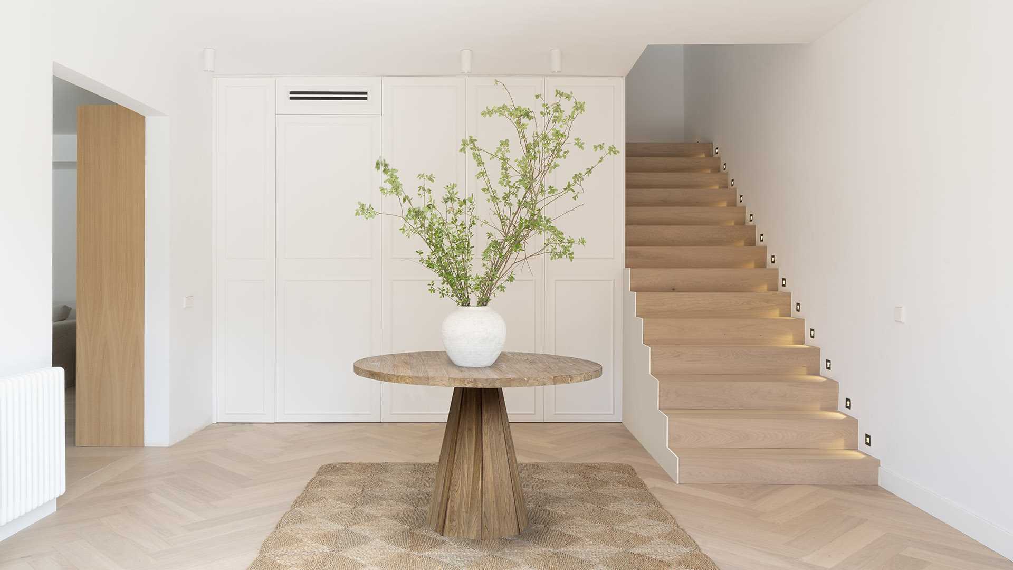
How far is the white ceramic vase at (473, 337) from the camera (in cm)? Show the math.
Endpoints: (441, 335), (506, 335)
Physical size ≈ 26.3 cm
Size in the image = 506 − 441 = 65 px
Focal length ≈ 650 px
Distance = focal length × physical size / size in the image = 650 × 26.3 / 65 = 263.0 cm
